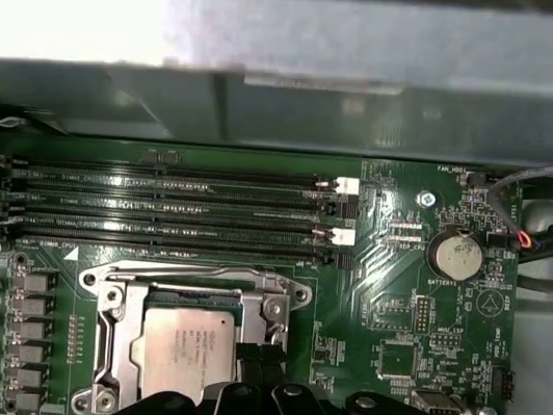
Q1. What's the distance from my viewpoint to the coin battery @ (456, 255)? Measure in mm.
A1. The coin battery @ (456, 255) sits about 176 millimetres away.

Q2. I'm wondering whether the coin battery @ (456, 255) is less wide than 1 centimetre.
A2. No.

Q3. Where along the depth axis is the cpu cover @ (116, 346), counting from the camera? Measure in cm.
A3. The depth is 17.7 centimetres.

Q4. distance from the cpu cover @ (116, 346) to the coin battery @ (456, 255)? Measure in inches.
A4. Looks like 6.0 inches.

